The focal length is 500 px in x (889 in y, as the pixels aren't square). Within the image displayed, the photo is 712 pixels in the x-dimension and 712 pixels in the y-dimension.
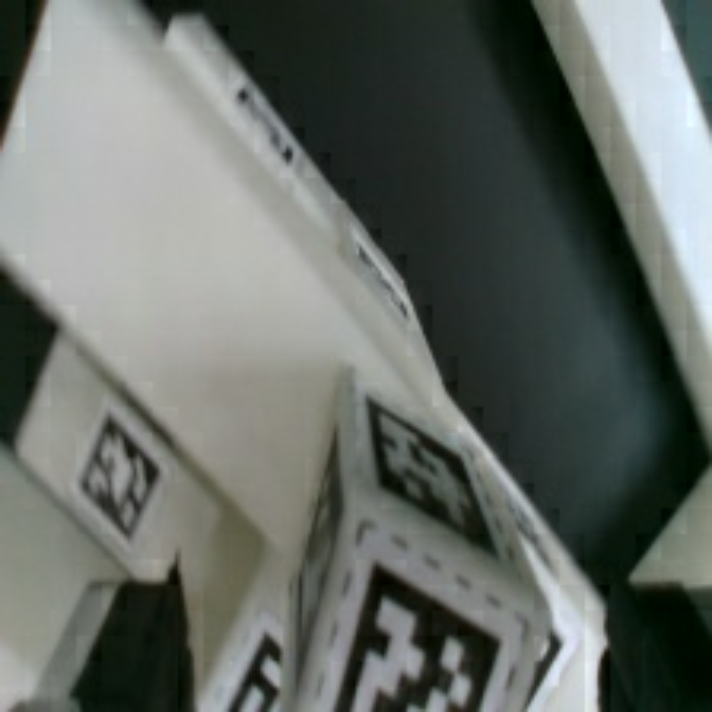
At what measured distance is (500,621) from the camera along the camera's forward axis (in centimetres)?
7.0

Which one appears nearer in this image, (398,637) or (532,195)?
(398,637)

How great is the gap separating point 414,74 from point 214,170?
0.112 meters

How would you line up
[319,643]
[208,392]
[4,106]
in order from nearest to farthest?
1. [319,643]
2. [208,392]
3. [4,106]

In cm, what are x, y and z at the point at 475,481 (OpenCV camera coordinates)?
(2.0, 1.3, 8.9)

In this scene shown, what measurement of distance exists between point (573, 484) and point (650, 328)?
0.154 ft

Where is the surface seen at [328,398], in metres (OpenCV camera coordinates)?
(-0.006, 0.005, 0.094)

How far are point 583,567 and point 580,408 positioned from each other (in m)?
0.043

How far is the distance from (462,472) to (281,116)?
11.9cm

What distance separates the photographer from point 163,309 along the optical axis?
0.090m

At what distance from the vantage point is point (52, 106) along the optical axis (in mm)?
84

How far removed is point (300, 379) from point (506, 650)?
0.145 feet

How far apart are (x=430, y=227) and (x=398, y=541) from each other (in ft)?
0.437

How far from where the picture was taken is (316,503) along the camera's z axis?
9.5cm

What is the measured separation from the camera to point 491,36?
0.181 meters

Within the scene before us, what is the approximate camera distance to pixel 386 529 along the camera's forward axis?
0.216 feet

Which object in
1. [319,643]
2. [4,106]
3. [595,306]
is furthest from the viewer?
[595,306]

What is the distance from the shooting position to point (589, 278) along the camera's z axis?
0.200m

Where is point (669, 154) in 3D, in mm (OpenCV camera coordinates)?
(100, -36, 163)

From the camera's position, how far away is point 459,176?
189 millimetres

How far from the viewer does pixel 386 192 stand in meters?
0.188

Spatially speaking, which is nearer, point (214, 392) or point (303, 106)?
point (214, 392)

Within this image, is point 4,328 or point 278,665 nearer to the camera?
point 278,665
